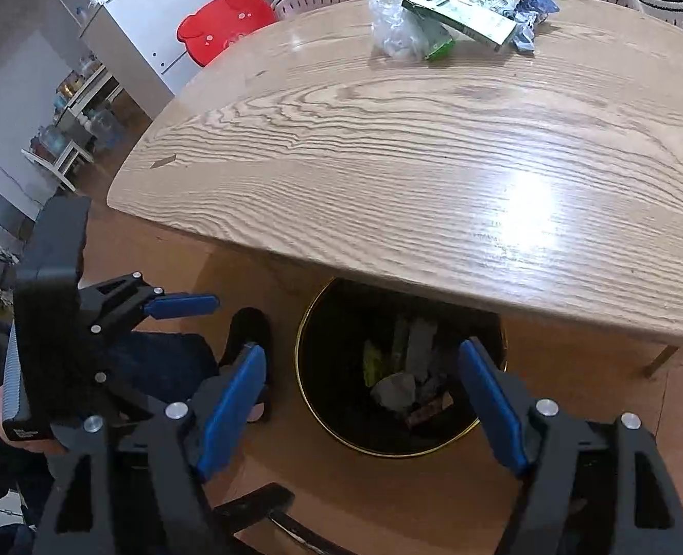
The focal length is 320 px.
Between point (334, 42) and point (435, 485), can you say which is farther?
point (435, 485)

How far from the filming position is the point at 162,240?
1094 millimetres

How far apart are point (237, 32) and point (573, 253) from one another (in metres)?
1.18

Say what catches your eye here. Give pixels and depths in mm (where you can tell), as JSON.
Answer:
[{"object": "crinkled clear plastic bag", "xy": [393, 21]}, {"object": "green carton", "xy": [460, 18], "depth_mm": 199}, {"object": "blue wrapper", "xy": [532, 16]}]

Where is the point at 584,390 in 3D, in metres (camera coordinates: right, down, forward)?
(0.423, 0.207, 0.409)

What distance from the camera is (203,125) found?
360 millimetres

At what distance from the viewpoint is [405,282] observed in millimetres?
163

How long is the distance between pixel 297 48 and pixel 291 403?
64.9cm

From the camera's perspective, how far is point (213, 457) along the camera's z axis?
69 millimetres

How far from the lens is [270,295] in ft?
2.49

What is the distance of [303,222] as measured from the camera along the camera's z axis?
0.680ft

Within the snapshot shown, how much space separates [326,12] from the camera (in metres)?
0.43

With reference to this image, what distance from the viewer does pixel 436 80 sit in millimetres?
225

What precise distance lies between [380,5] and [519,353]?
1.863 feet

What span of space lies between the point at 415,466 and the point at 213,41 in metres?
1.30

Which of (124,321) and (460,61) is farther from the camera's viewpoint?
(460,61)

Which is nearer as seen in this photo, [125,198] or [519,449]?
[519,449]

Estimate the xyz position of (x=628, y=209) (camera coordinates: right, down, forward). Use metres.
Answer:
(0.165, -0.038, 0.123)
